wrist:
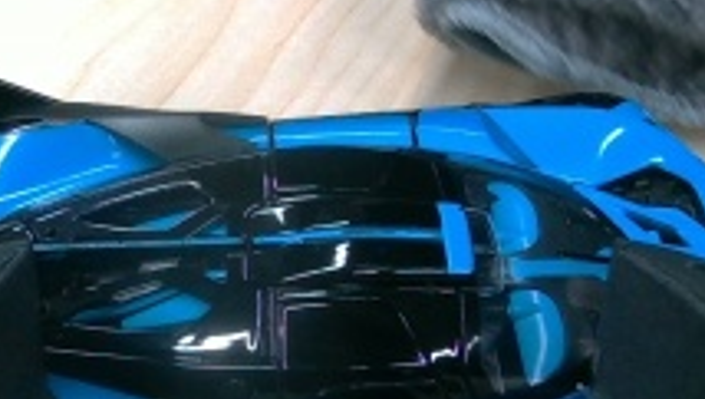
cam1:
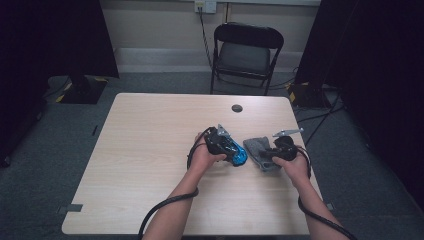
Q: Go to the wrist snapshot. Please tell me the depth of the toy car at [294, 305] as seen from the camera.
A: 10.4 centimeters.
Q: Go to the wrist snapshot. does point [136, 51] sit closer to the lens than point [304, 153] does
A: No.
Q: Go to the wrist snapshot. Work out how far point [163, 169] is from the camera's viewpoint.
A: 11.3 centimeters.
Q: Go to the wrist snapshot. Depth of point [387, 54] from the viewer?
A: 17.4 centimeters.
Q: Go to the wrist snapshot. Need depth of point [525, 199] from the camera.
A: 12.2 centimeters.
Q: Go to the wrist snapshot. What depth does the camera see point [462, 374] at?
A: 10.5 centimeters.
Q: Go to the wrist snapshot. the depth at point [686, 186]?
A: 12.7 centimeters.
